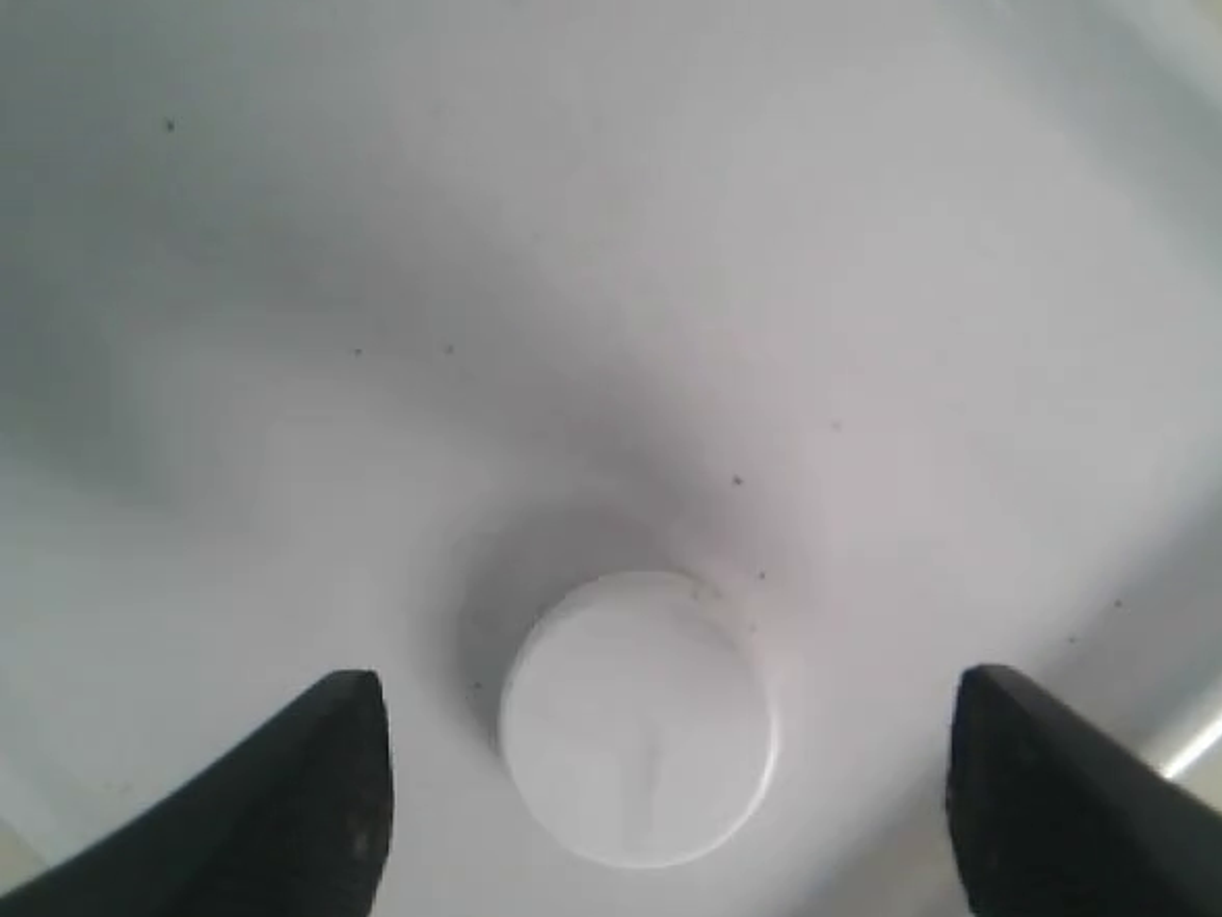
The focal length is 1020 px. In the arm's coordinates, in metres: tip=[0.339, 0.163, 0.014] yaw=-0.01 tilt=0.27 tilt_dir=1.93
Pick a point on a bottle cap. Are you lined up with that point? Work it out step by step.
Bottle cap: at (641, 716)
Spot straight below the gripper: (691, 660)
Gap right in the picture ≈ -0.008 m
Gap up in the picture ≈ -0.009 m
Picture right, in the arm's axes = (cos(yaw), sin(yaw)) = (cos(-0.01), sin(-0.01)) = (1.000, -0.010)
Picture up, in the arm's axes = (-sin(yaw), cos(yaw)) = (0.010, 1.000)
Move = gap right × picture right + gap up × picture up = -0.008 × (1.000, -0.010) + (-0.009) × (0.010, 1.000) = (-0.008, -0.009) m
Target = tip + move = (0.339, 0.163) + (-0.008, -0.009) = (0.331, 0.154) m
Length of the move = √((-0.008)² + (-0.009)²) = 0.012 m
Lined up (within 0.02 m)? 0.012 < 0.02, so yes
